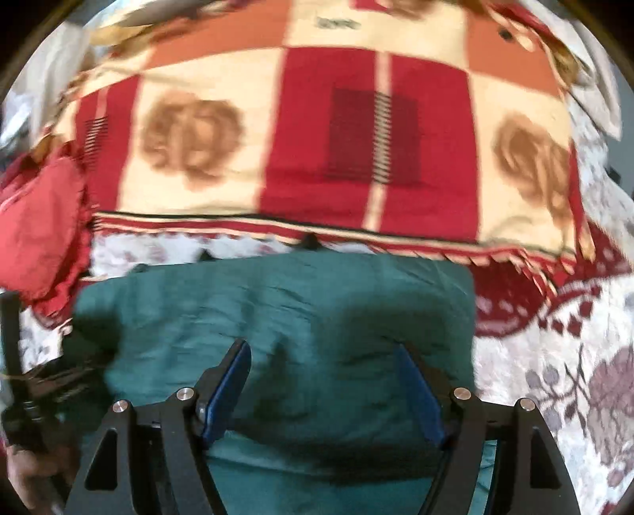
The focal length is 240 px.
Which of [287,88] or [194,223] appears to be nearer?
[287,88]

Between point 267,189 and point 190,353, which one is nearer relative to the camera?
point 190,353

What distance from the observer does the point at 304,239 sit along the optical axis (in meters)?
0.284

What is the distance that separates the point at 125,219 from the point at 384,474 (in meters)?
0.468

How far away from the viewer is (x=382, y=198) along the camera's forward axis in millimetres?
272

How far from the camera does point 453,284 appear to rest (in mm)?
177

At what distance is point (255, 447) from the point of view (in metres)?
0.124

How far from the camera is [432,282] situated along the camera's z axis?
17.7 centimetres

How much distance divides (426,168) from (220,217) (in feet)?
0.874

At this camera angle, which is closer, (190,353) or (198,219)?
(190,353)

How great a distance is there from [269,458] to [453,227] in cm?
29.9

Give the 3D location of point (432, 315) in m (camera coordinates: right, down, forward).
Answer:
(0.080, 0.024, 0.161)

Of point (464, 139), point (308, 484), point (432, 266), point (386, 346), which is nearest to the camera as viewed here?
point (308, 484)

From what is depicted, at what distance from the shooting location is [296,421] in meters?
0.131

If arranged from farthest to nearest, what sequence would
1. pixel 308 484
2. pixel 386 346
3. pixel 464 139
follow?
pixel 464 139, pixel 386 346, pixel 308 484

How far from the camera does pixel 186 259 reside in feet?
1.058

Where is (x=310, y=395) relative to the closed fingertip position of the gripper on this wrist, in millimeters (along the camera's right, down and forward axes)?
(-6, 34, 11)

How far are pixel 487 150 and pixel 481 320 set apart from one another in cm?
22.3

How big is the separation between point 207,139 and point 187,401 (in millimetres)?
333

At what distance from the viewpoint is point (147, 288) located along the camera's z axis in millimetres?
199

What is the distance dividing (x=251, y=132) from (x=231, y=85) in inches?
3.50

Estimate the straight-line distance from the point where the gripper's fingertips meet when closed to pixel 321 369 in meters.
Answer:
0.028

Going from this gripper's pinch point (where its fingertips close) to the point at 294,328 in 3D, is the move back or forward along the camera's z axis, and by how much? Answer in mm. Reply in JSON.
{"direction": "forward", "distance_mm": 37}

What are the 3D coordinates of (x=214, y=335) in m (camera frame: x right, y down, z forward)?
(-0.078, 0.041, 0.169)

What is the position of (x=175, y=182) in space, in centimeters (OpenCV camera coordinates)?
(-20.8, -14.2, 28.9)

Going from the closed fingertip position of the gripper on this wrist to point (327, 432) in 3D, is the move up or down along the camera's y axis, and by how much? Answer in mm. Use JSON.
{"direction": "down", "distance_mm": 54}

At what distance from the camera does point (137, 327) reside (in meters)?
0.181
